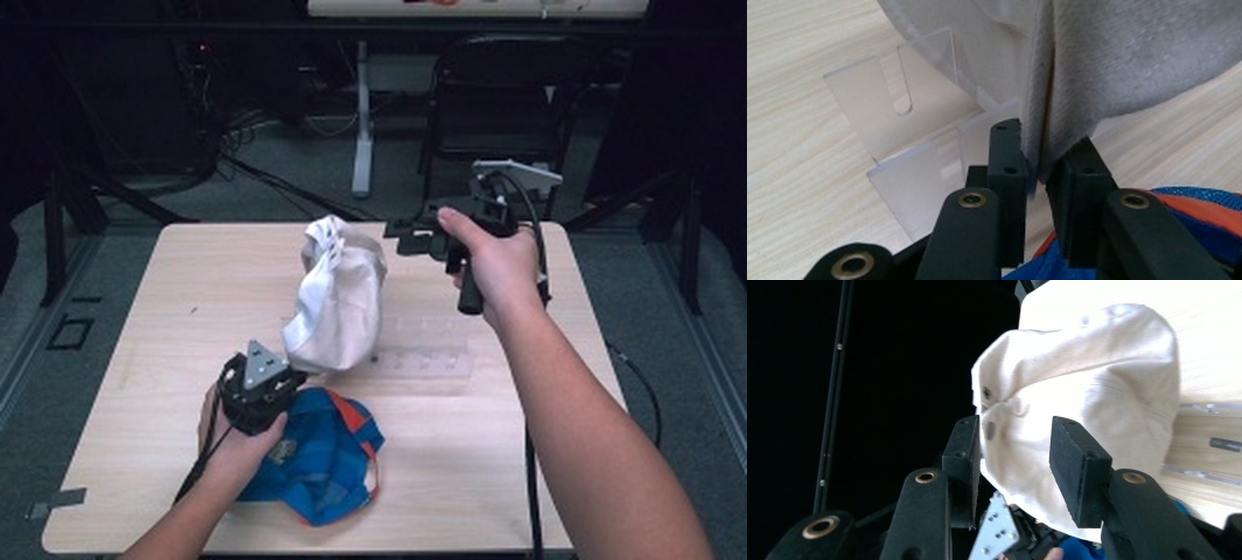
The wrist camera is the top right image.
Relative to the camera, the white fabric at [1152, 32] sits at a depth of 3.1 in.
Along the depth axis, the point at [918, 170] lies beyond the point at [1116, 78] by 1.8 in.
The point at [1043, 236] has a depth from the camera of 6.7 in.
The direct distance between the point at [1116, 78] and the white fabric at [1152, 32] works out to 0.5 in.
The distance from the camera to the point at [942, 195] is 5.5 in.
The distance from the camera to the point at [864, 122] is 7.2 in.
Measured from the camera, the point at [1111, 146] is 7.9 in away.
The distance from the camera to the point at [790, 247] is 7.1 in.
